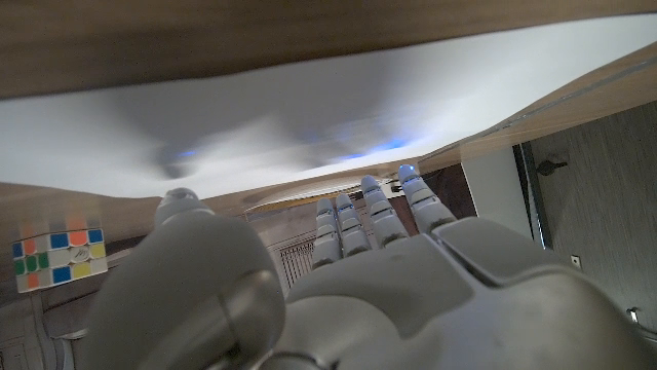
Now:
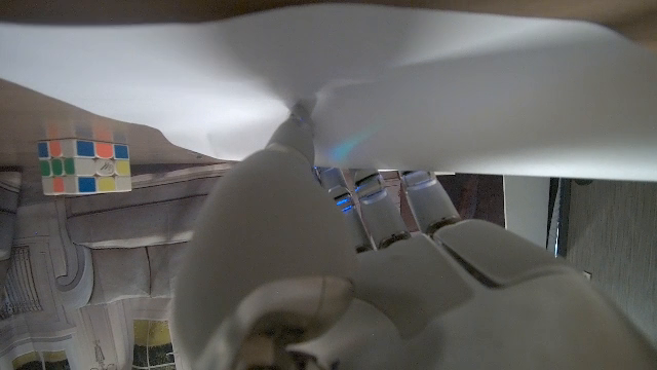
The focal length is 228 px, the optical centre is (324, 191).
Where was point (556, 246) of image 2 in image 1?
[541, 236]
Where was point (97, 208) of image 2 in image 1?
[76, 294]
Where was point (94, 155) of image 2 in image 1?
[68, 245]
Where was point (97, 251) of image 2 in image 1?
[77, 341]
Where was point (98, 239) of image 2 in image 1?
[79, 328]
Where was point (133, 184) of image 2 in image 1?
[111, 263]
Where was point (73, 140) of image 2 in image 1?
[47, 235]
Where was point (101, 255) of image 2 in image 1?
[82, 344]
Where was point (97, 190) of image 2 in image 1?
[72, 278]
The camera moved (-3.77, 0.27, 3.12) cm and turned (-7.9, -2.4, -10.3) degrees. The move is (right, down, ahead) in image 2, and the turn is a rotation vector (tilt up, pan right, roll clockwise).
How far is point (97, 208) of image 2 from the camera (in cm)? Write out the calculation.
Match in image 1: (76, 294)
Lens distortion: small, but non-square pixels can throw off triangulation
Estimated depth ≈ 69.6 cm
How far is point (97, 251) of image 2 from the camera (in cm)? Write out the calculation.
Match in image 1: (77, 341)
Lens distortion: small, but non-square pixels can throw off triangulation
Estimated depth ≈ 70.6 cm
